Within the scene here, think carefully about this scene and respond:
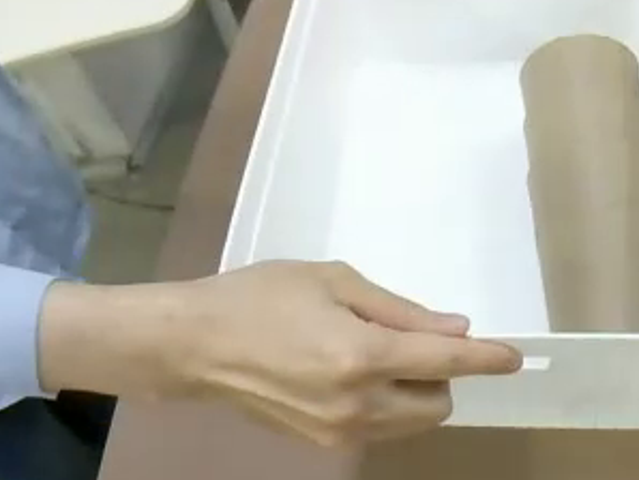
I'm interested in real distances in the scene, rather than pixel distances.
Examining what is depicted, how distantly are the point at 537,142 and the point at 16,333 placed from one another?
0.33m

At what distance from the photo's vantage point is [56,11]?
131.3 centimetres

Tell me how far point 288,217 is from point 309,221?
3.9cm

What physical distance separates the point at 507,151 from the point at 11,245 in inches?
19.30

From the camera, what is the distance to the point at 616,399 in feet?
1.29

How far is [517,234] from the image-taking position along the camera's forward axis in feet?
1.70

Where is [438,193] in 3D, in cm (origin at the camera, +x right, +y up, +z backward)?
(8.4, 3.4, -55.5)

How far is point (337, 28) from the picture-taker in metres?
0.60

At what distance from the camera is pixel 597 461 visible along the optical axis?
1.831 ft

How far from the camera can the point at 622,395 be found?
38.8 cm

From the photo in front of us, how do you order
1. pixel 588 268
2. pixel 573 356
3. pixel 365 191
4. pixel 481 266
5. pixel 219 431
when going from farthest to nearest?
pixel 219 431, pixel 365 191, pixel 481 266, pixel 588 268, pixel 573 356

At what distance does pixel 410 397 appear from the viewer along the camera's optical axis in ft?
1.10

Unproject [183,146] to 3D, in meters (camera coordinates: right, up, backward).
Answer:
(-0.427, 0.295, -2.410)

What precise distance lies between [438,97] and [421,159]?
0.07 m

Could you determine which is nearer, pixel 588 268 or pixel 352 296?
pixel 352 296

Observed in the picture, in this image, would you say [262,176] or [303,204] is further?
[303,204]

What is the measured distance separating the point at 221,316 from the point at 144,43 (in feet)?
7.39

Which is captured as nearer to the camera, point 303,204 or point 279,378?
point 279,378

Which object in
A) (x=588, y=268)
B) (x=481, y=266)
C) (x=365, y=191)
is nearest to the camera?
(x=588, y=268)

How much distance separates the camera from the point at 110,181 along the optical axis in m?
2.41

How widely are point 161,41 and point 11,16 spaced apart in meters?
1.17

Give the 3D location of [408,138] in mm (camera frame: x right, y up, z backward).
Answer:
(67, 79, -595)

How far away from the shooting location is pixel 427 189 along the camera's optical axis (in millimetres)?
559
